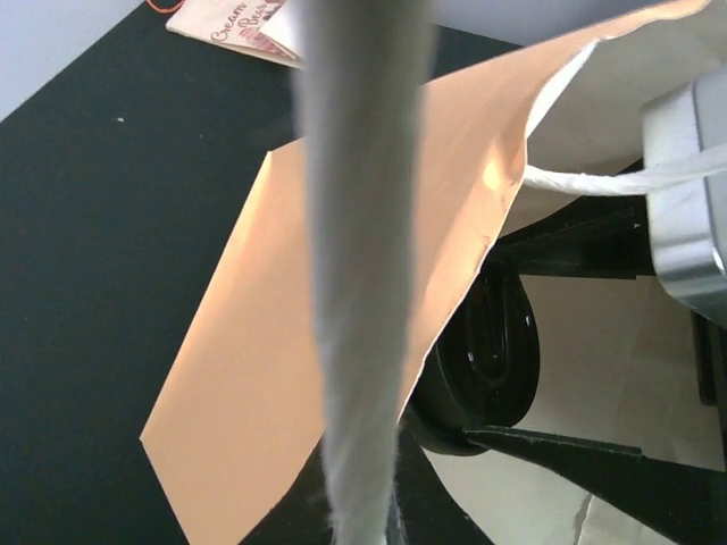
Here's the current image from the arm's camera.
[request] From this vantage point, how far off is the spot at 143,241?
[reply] 446 millimeters.
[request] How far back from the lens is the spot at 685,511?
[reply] 106 millimeters.
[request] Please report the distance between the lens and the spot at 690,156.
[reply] 77 millimeters.
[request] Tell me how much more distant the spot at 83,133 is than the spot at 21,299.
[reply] 103 millimeters.
